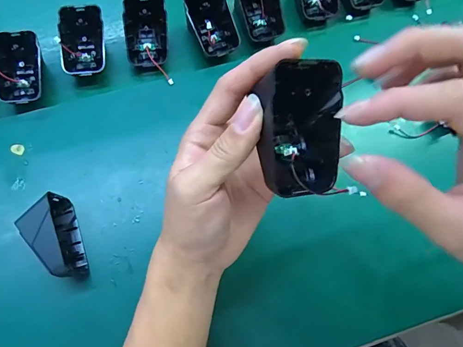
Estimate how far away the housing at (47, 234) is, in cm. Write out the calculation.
Endpoints: (32, 205), (87, 275)
Physical size ~ 7.4 cm
Size in pixels = sqrt((87 - 32)**2 + (275 - 205)**2) = 89 px
Focal length ~ 350 px
Depth = focal length * physical size / size in pixels = 350 * 7.4 / 89 = 29.1 cm
